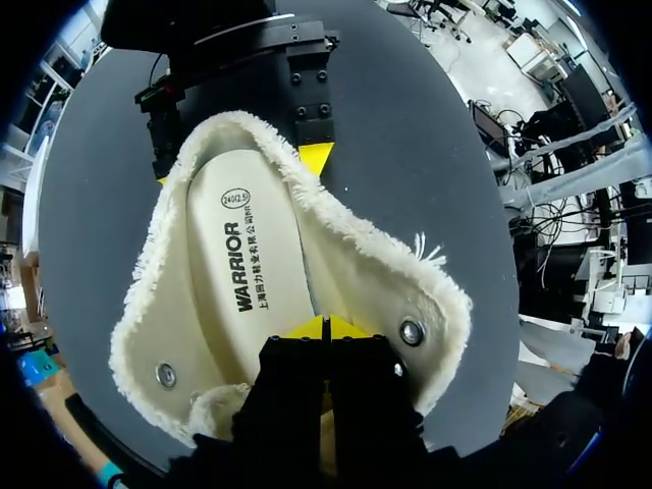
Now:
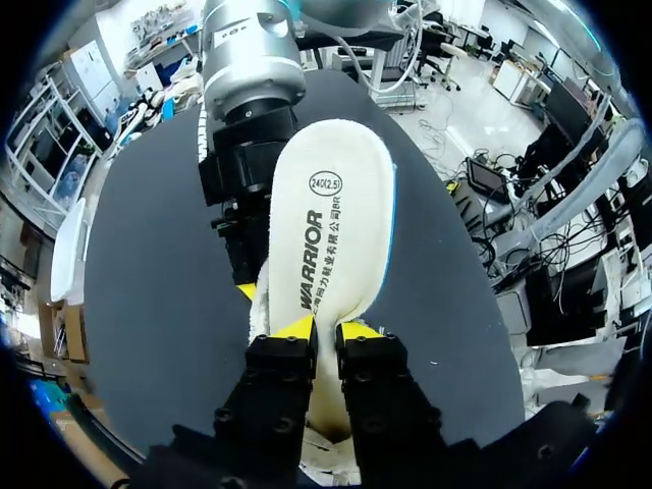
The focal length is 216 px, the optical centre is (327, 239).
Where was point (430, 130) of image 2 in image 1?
hidden
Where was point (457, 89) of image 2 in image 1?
[468, 41]
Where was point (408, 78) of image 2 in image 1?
[416, 15]
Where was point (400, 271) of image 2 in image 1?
[402, 175]
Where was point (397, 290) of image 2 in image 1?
[397, 202]
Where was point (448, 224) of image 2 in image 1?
[465, 135]
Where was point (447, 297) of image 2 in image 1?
[462, 227]
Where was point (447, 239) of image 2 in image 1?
[464, 152]
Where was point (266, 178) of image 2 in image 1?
moved
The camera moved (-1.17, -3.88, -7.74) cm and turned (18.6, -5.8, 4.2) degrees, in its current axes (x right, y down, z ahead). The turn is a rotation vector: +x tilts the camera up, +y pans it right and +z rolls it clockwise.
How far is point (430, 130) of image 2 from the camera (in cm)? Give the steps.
Same point in image 1: hidden, so can't triangulate
Depth ≈ 143.4 cm
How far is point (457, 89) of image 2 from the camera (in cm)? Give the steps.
Same point in image 1: (468, 41)
Lens distortion: too large to triangulate
Depth ≈ 181.6 cm
